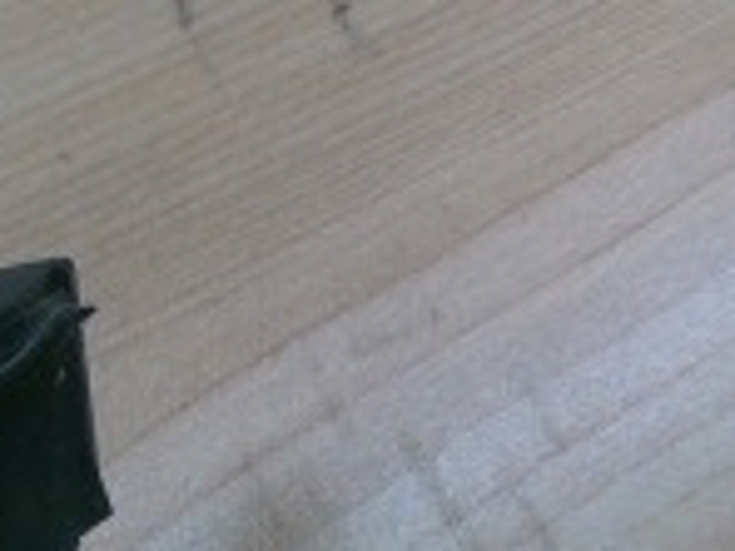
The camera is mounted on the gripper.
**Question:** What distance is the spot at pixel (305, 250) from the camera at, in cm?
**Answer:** Approx. 14.7 cm

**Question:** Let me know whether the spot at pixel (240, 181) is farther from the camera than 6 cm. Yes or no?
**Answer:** Yes

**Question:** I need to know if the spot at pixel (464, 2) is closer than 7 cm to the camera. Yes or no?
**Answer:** No

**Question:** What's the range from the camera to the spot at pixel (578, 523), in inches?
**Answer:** Approx. 5.1 in

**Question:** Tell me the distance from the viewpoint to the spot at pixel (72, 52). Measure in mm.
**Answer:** Approx. 164 mm

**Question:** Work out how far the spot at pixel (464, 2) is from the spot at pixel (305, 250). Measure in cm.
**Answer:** Approx. 4.5 cm

